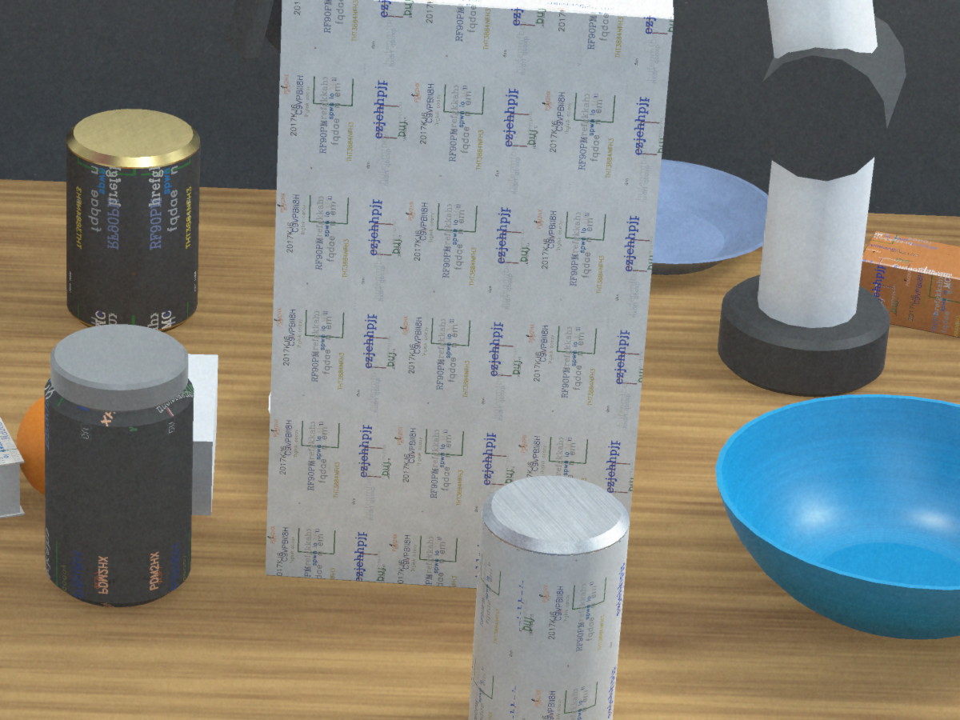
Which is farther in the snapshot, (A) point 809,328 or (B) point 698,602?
(A) point 809,328

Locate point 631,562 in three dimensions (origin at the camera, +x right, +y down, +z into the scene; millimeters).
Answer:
(76, 102, 1694)

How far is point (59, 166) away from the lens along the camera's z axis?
85.38 inches

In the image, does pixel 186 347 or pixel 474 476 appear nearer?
pixel 474 476

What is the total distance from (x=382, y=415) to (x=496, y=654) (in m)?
0.166

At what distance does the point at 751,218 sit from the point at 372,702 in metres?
0.567

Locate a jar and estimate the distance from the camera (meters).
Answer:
(118, 465), 1.587 meters

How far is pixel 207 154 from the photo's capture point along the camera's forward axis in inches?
85.33

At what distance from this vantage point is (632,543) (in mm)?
1711

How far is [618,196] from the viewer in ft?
5.123

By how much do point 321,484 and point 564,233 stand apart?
0.180 metres

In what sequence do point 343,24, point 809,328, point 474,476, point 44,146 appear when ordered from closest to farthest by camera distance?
point 343,24 → point 474,476 → point 809,328 → point 44,146

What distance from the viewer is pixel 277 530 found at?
1.651 metres

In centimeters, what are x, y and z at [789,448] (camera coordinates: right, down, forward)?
(15.9, 4.5, 172.2)

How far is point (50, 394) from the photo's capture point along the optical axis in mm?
1598

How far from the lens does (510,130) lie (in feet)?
5.079

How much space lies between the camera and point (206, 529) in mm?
1701

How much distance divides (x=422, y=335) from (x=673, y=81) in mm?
597
